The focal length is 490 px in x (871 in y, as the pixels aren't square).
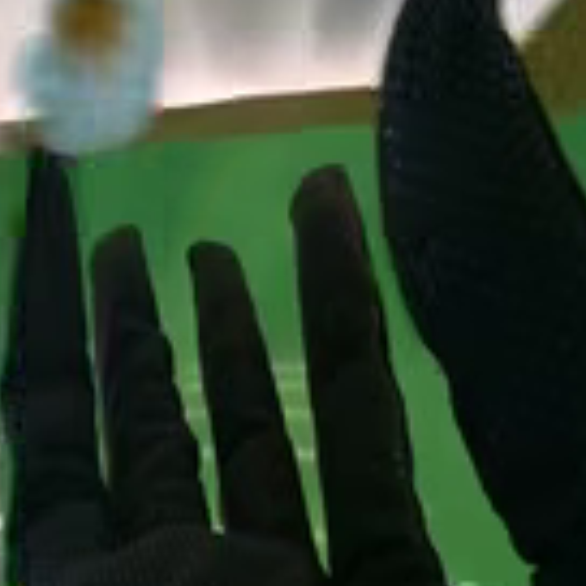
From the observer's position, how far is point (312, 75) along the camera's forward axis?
0.623ft

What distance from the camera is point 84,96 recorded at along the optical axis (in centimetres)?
10.0

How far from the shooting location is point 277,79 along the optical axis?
0.194m

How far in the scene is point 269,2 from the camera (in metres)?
0.143

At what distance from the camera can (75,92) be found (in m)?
0.099

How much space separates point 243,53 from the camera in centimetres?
17.1
